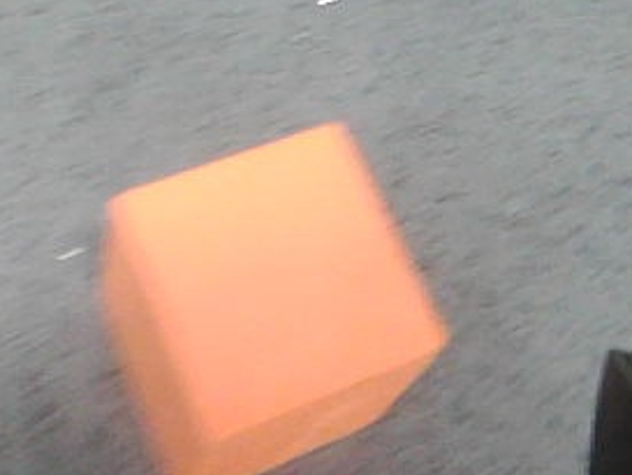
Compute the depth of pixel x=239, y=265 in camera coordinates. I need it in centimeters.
25.6 cm
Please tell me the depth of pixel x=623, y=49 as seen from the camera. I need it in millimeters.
391 mm
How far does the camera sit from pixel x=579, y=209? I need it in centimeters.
35.8 cm
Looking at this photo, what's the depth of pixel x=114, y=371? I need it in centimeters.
30.1 cm
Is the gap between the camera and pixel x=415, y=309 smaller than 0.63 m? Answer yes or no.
yes
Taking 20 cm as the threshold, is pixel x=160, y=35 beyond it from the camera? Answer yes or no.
yes
